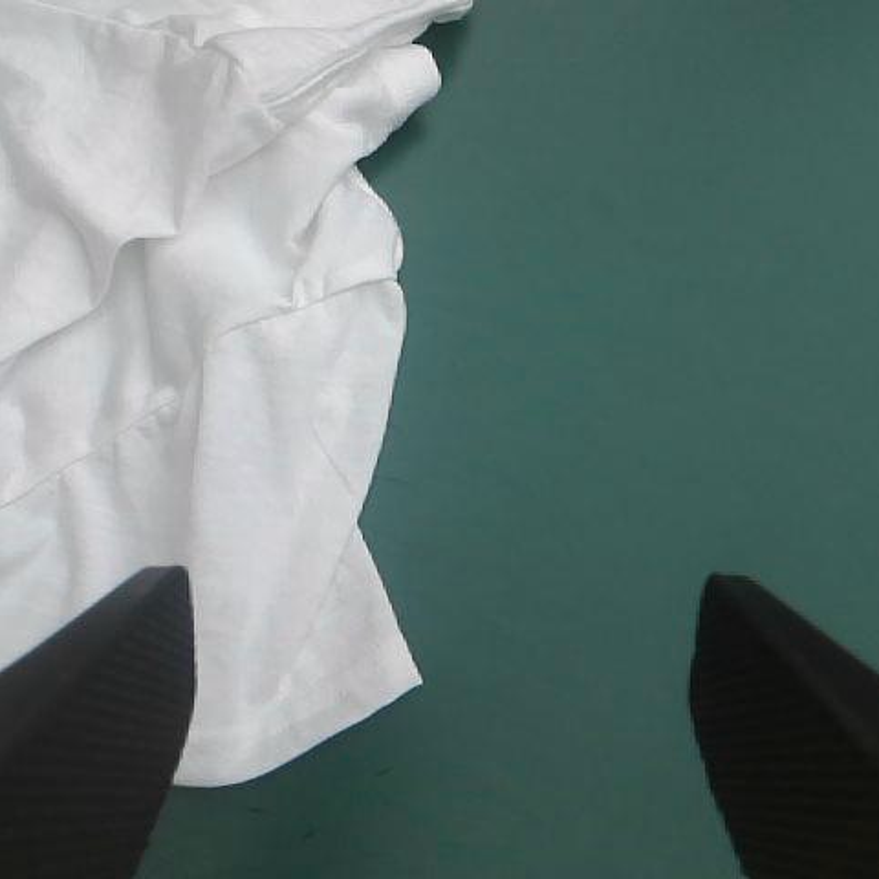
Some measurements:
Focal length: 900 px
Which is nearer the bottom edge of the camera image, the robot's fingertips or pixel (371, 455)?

the robot's fingertips

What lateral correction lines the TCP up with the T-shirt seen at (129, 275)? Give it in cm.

left: 12.3

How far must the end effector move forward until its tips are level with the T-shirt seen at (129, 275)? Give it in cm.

24.9

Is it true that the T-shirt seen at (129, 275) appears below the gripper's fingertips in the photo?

no

